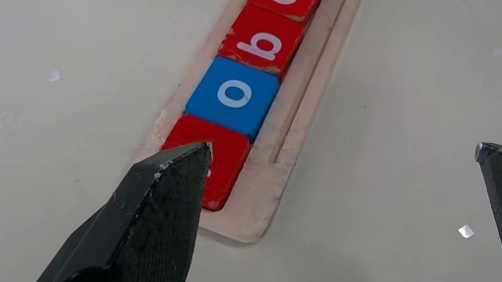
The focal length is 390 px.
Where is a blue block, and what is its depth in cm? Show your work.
Position in the image: (234, 96)
Edge pixels: (201, 81), (267, 109)
Apparent span = √((267 − 201)² + (109 − 81)²) = 72 px
True span ≈ 3.1 cm
Distance = focal length × true span / apparent span = 390 × 3.1 / 72 = 16.8 cm
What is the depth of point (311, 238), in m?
0.15
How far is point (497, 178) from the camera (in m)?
0.09
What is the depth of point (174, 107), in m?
0.17
